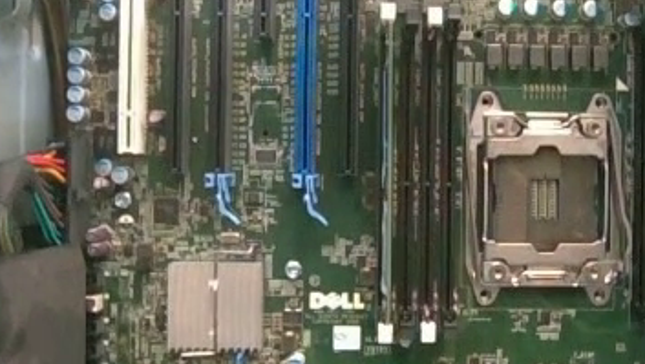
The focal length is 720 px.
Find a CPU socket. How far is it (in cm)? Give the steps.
Location: (547, 196)
Edges: (548, 112), (548, 286)
Apparent size = 286 - 112 = 174 px
Real size: about 8.5 cm
Distance = focal length * real size / apparent size = 720 * 8.5 / 174 = 35.2 cm
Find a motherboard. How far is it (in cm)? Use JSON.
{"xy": [408, 136], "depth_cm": 35.3}
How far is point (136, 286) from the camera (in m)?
0.352
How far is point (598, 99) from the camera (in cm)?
35.8
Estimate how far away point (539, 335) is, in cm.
35.7
